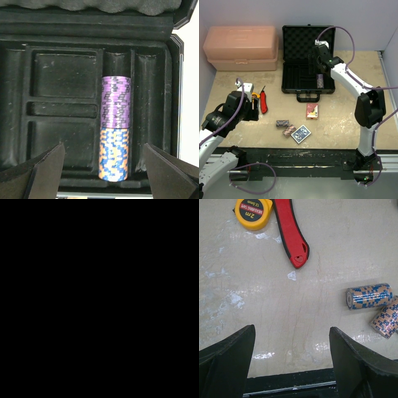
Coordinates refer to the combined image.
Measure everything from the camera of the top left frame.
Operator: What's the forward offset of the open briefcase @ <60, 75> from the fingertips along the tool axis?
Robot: Approx. 14.3 centimetres.
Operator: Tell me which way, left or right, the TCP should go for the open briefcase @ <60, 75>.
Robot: Left, I think.
